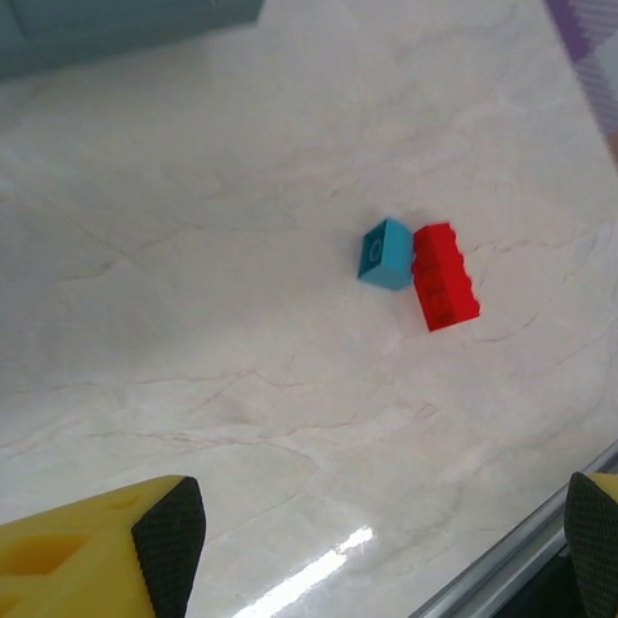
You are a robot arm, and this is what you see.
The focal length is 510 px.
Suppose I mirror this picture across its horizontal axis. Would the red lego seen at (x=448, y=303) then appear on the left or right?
right
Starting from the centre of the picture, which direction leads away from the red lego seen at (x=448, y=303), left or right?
left
